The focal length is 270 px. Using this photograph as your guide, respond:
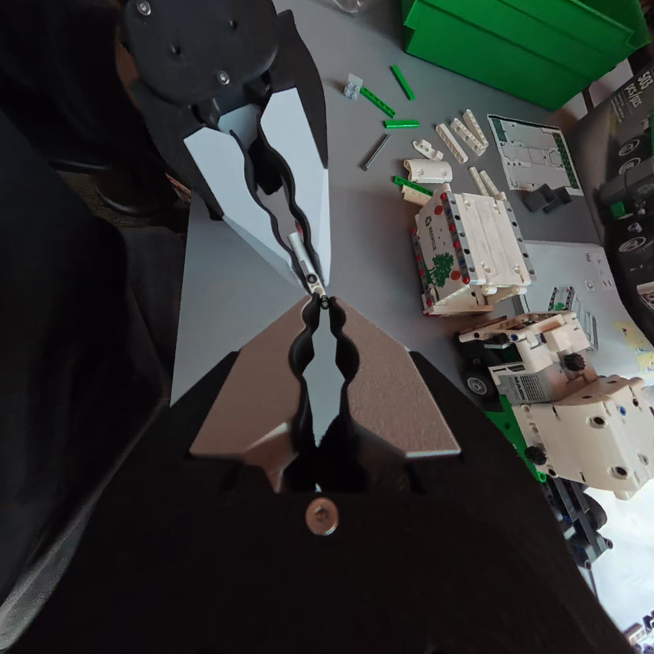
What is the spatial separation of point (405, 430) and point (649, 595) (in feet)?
1.438

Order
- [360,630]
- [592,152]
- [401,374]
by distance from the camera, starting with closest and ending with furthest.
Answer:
[360,630]
[401,374]
[592,152]

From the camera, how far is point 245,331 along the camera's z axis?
21.9 cm

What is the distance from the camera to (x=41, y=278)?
0.680 feet

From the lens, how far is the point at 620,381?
0.199 metres

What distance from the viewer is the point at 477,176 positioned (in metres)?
0.336

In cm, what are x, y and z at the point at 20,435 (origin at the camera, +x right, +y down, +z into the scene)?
(-20.9, 7.4, 18.7)

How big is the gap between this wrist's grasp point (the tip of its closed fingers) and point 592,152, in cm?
50.1

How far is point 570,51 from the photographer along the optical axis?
344 millimetres

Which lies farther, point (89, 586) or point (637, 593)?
point (637, 593)

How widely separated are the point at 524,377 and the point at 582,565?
0.538 ft

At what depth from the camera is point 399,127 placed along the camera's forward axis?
320 millimetres

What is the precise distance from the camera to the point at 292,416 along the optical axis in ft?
0.238

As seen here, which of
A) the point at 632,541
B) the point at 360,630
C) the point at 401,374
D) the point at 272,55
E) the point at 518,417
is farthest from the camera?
the point at 632,541

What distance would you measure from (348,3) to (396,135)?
0.173 m

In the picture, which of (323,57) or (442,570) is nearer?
(442,570)

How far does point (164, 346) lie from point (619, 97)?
66.9cm

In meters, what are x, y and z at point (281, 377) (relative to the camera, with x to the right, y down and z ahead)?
(-0.014, 0.016, 0.085)

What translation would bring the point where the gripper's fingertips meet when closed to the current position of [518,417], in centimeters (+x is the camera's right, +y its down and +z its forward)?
(15.5, 8.8, 6.9)

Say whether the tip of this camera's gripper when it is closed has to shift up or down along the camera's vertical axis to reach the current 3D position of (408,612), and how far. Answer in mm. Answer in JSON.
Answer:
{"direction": "down", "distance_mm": 56}

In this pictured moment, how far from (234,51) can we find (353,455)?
18.6 centimetres

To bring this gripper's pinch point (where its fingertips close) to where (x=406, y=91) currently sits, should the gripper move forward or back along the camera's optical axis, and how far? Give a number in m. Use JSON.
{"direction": "forward", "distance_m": 0.182}

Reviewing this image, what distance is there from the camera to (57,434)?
0.214 meters

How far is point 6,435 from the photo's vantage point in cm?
17.8

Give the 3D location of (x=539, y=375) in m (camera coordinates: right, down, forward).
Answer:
(0.157, 0.036, 0.204)

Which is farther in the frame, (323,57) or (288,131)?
(323,57)
